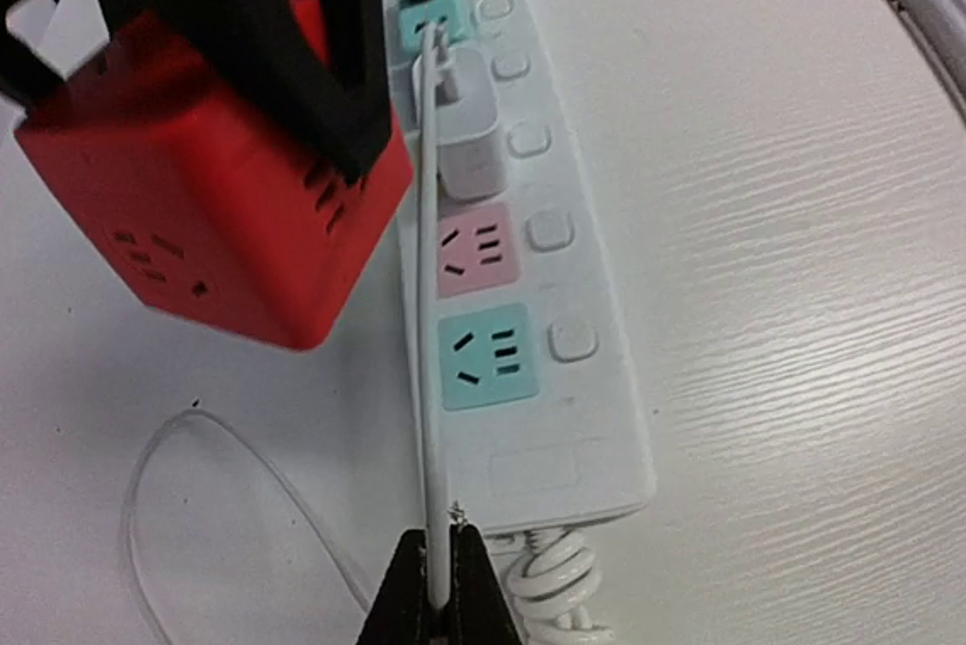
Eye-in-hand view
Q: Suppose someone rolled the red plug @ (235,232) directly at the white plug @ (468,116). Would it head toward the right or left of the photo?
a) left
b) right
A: b
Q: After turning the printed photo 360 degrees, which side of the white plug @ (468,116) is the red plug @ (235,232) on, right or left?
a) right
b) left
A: b
